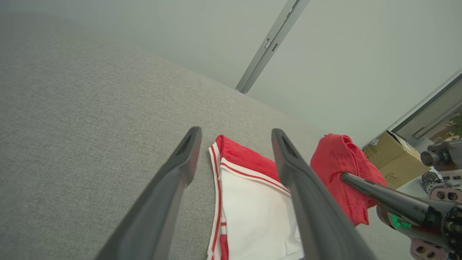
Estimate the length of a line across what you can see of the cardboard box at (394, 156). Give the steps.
Actual size ≈ 32.5 cm
Endpoints: (379, 136), (411, 179)
Apparent size = √((411 − 379)² + (179 − 136)²) = 54 px
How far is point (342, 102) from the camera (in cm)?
80.7
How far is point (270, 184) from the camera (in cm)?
26.7
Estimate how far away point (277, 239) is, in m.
0.219
